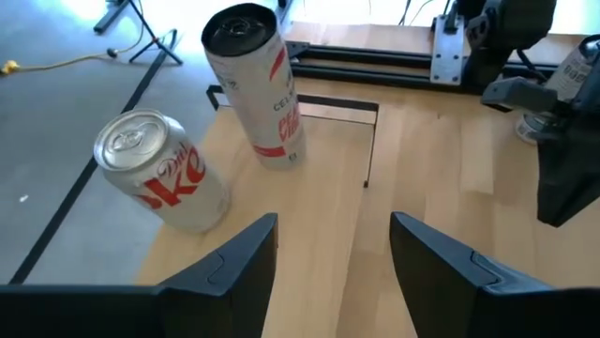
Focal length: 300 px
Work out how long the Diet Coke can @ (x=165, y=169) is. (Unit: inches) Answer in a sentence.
The longest side of the Diet Coke can @ (x=165, y=169) is approximately 5.2 inches.

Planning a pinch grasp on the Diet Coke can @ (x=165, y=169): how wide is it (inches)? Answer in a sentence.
The Diet Coke can @ (x=165, y=169) is roughly 2.5 inches across.

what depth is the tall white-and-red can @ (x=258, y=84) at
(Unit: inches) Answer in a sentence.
The distance between the camera and the tall white-and-red can @ (x=258, y=84) comes out to 8.4 inches.

